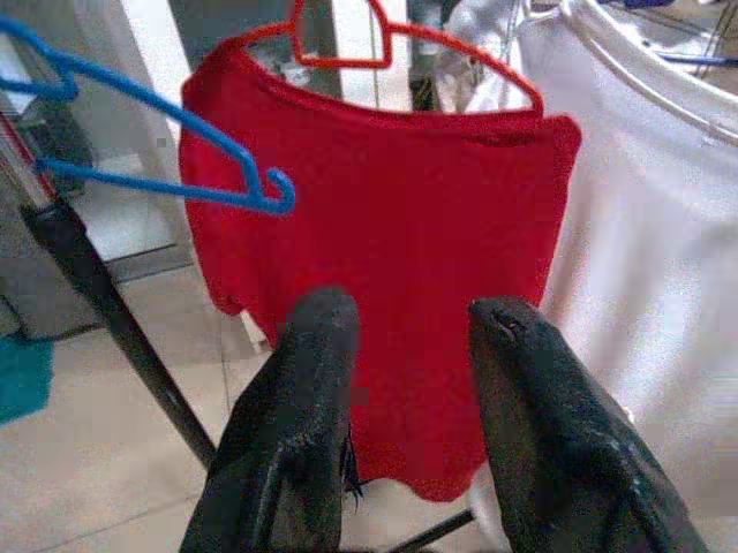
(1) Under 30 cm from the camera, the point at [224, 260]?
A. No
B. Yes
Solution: A
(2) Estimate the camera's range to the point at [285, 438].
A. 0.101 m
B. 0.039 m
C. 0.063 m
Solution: C
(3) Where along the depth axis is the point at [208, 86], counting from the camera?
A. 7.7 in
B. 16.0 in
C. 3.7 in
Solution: B
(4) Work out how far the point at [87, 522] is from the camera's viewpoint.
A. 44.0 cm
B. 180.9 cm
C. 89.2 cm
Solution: C
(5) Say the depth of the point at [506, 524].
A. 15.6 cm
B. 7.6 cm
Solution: B
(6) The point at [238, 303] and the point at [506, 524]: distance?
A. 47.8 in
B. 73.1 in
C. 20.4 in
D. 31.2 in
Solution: C
